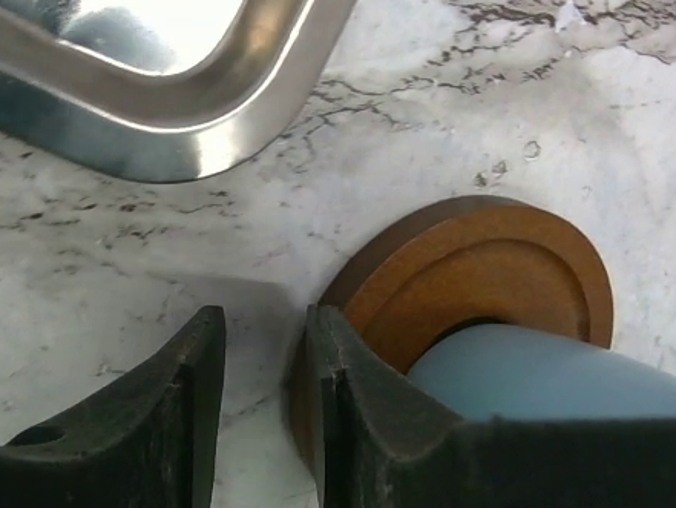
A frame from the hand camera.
Query: Tell me if the point at (x=147, y=280) is beyond 8 inches from the camera. Write 1 for yes and 0 for no.
Result: 0
Query: Distance of the point at (x=131, y=254) from the lens? Give it in inches. Leave out the unit.
Result: 5.4
Query: I'm checking: the point at (x=138, y=52) further than 3 inches from the camera? Write 1 for yes and 0 for no.
Result: 1
